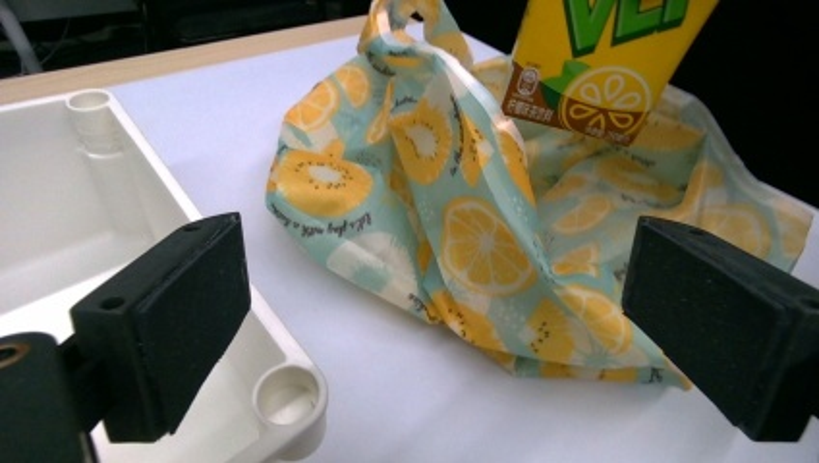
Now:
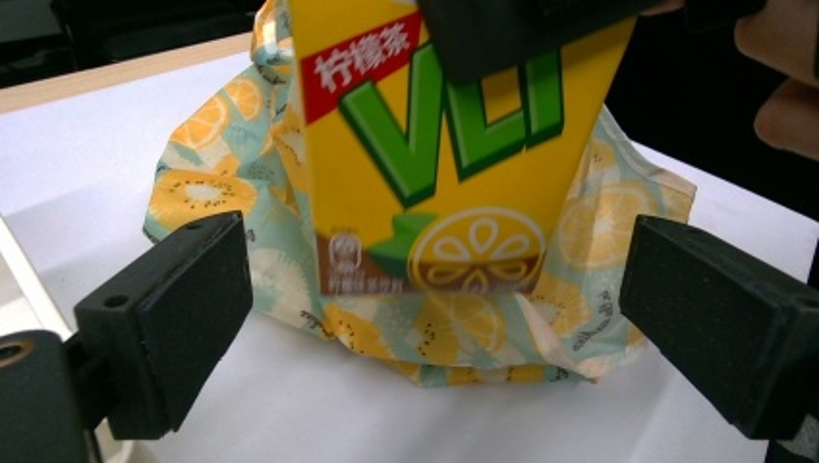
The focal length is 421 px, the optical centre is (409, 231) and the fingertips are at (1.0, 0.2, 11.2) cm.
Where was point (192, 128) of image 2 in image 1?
[304, 110]
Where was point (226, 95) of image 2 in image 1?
[336, 81]
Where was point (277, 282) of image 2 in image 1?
[388, 265]
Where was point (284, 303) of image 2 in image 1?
[394, 285]
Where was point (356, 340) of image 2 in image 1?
[468, 329]
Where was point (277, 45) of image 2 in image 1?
[392, 35]
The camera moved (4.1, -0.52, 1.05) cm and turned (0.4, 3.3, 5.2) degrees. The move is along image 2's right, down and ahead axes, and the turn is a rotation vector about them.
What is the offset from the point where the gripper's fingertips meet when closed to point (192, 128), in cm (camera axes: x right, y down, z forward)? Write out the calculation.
Same point in image 1: (304, 110)
Lens distortion: small
With the camera's turn undone = (304, 110) rotated by (-0.4, -3.3, -5.2) degrees = (267, 122)
Disparity in x = 267 − 192 = 75 px
Pixels from centre = 267 − 409 = -142 px
Depth = (focal length × move right − pixels from centre × move ahead) ÷ disparity = (421 × 4.1 − (-142) × 1.05) ÷ 75 = (1726.1 − (-149.1)) ÷ 75 = 1875.2 ÷ 75 = 25.0 cm
Right of the camera ≈ -13.0 cm
Down from the camera ≈ -6.2 cm
Offset = (right, down, depth) − fingertips = (-13.0, -6.2, 25.0) − (1.0, 0.2, 11.2) = (-14.0, -6.4, 13.8) cm
Between the fingers? no
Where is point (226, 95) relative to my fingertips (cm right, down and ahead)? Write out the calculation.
Same point in image 1: (336, 81)
Lens distortion: small
With the camera's turn undone = (336, 81) rotated by (-0.4, -3.3, -5.2) degrees = (298, 91)
Disparity in x = 298 − 226 = 72 px
Pixels from centre = 298 − 409 = -111 px
Depth = (focal length × move right − pixels from centre × move ahead) ÷ disparity = (421 × 4.1 − (-111) × 1.05) ÷ 72 = (1726.1 − (-116.55)) ÷ 72 = 1842.65 ÷ 72 = 25.6 cm
Right of the camera ≈ -11.3 cm
Down from the camera ≈ -8.4 cm
Offset = (right, down, depth) − fingertips = (-11.3, -8.4, 25.6) − (1.0, 0.2, 11.2) = (-12.3, -8.6, 14.4) cm
Between the fingers? no
